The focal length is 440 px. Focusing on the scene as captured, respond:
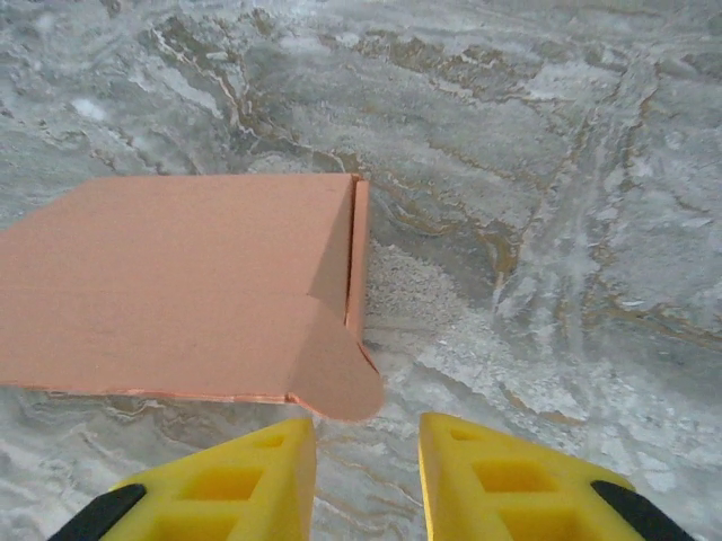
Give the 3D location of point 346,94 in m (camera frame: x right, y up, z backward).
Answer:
(-0.010, 0.115, -0.284)

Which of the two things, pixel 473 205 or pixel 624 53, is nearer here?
pixel 473 205

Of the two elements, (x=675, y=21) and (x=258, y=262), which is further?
(x=675, y=21)

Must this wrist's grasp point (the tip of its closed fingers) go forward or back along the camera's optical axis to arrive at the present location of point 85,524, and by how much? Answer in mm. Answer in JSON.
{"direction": "back", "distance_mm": 37}

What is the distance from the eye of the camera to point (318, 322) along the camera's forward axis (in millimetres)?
121

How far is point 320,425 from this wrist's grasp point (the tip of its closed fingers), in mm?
125

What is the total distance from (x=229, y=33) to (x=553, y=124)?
23.4 cm

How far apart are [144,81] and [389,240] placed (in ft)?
0.71

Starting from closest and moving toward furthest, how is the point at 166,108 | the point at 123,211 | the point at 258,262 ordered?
the point at 258,262 < the point at 123,211 < the point at 166,108

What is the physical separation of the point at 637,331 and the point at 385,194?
14.6 cm

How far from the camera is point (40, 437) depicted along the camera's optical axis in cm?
22.3

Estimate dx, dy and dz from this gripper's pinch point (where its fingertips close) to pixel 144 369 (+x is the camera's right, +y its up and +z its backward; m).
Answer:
(-0.052, 0.012, -0.009)

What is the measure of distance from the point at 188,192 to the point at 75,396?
0.13 meters

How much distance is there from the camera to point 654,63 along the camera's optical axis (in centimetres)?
26.6

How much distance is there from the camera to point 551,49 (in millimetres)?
279

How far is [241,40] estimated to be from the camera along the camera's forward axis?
31.4 centimetres

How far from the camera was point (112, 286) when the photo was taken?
13.6 cm

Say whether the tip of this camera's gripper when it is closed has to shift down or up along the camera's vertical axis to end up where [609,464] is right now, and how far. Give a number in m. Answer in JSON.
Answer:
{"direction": "down", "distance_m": 0.049}

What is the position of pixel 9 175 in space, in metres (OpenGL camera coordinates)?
(-0.236, 0.064, -0.292)

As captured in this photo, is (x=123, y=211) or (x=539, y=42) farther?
(x=539, y=42)

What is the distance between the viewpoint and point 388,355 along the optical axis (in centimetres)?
21.9

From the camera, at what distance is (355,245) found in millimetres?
199

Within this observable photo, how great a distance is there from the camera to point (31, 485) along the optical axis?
0.704 feet

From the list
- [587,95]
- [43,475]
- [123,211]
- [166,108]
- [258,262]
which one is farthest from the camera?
[166,108]

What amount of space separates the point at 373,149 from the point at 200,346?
0.617 ft

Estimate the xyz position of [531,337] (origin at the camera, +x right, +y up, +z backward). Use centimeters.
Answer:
(8.2, -3.2, -21.4)

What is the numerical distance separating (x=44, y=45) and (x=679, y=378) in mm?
470
